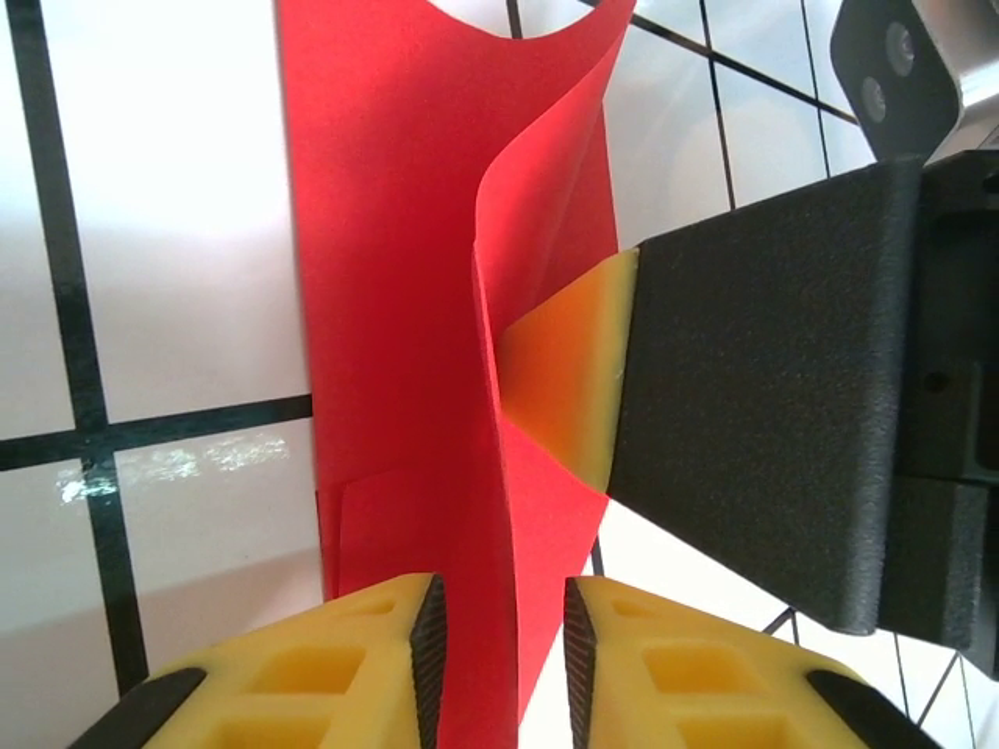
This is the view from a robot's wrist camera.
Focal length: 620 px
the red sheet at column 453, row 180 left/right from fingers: Left by 0.4 inches.
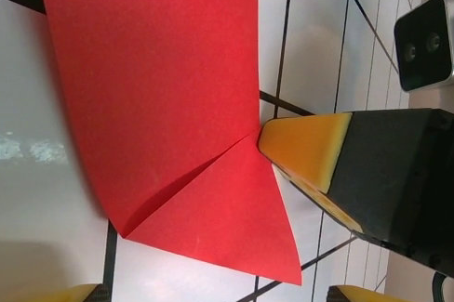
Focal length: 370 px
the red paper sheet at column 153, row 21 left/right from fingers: Left by 0.7 inches.
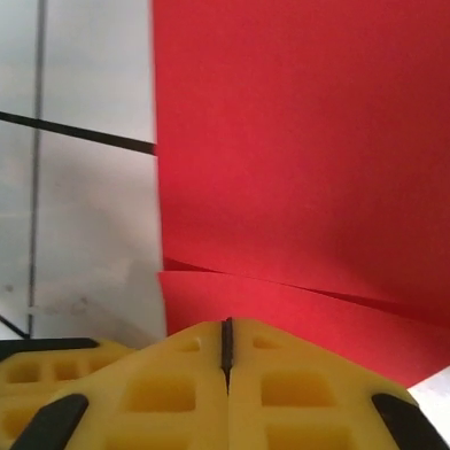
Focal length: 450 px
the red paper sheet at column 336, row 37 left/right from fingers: Right by 1.1 inches.
